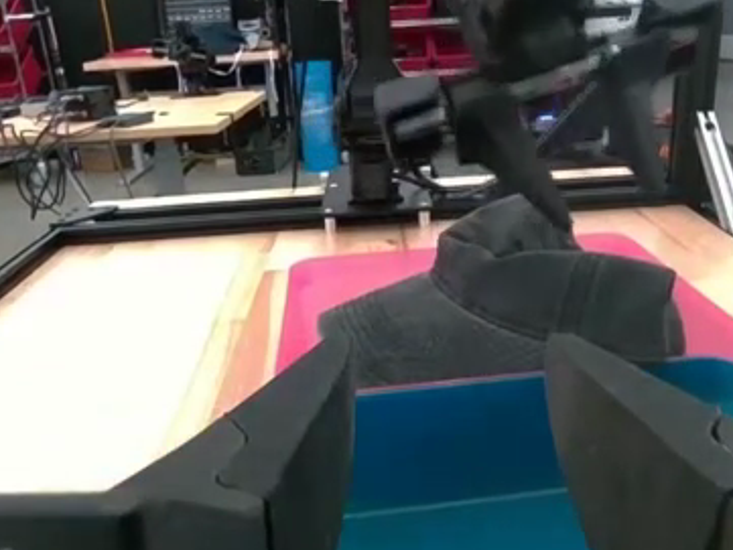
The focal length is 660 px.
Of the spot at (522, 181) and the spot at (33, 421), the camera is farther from the spot at (33, 421).
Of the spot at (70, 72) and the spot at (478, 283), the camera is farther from the spot at (70, 72).
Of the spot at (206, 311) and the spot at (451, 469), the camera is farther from the spot at (206, 311).
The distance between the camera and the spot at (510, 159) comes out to 13 inches.
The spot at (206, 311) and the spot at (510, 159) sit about 14 inches from each other.
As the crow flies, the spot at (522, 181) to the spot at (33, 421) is 14 inches.
